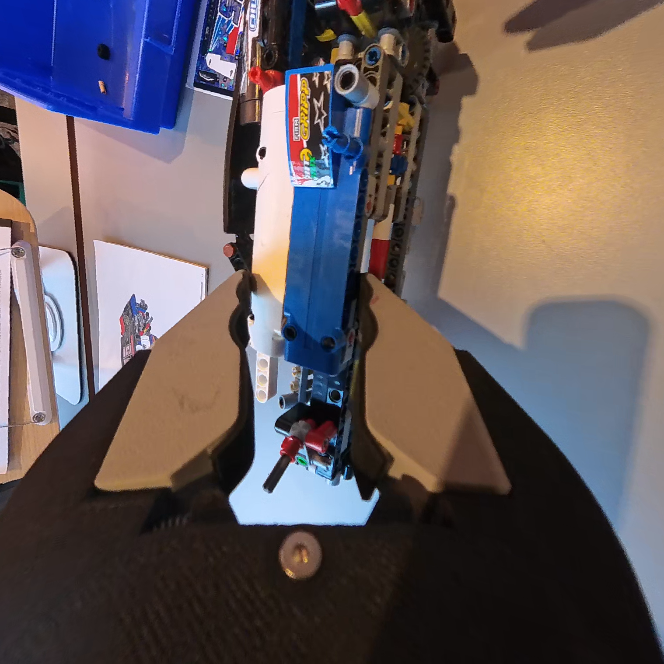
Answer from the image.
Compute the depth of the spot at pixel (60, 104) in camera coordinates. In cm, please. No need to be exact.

24 centimetres

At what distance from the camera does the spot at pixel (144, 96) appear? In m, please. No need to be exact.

0.26 metres

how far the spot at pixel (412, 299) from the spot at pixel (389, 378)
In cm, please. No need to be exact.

15 centimetres

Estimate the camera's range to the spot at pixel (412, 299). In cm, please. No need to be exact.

23 centimetres

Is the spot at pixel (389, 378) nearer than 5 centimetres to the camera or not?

no

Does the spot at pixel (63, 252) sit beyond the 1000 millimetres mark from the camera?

no

